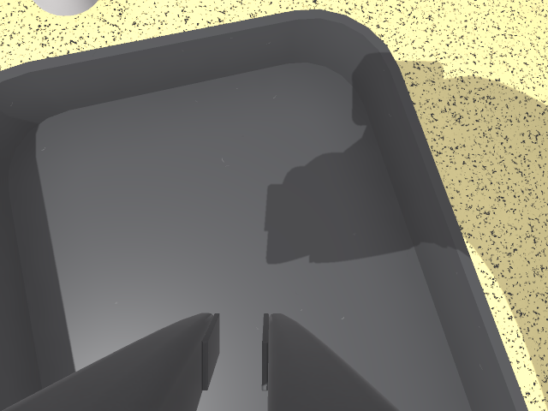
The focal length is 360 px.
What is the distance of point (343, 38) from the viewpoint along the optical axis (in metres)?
0.21

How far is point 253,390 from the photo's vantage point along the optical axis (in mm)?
199

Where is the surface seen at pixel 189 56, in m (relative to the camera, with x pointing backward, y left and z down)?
(-0.203, 0.048, -0.084)

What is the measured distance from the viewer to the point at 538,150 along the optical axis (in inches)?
9.70

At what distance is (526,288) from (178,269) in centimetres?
21.8

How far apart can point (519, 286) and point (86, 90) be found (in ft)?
0.95

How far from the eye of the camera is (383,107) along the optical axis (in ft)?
0.70

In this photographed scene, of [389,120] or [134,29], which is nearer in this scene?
[389,120]

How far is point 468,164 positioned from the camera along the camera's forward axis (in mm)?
240

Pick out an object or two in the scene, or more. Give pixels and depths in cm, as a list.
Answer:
- tray [237,213]: 21.7 cm

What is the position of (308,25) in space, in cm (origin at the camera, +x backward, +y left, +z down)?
(-20.3, -2.0, -10.3)

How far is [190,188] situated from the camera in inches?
8.54

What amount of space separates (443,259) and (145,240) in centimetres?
16.8

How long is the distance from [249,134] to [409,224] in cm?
11.5

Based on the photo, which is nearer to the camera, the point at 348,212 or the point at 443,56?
the point at 348,212

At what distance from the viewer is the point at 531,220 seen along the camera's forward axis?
23.6 cm

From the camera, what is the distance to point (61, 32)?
0.23 meters
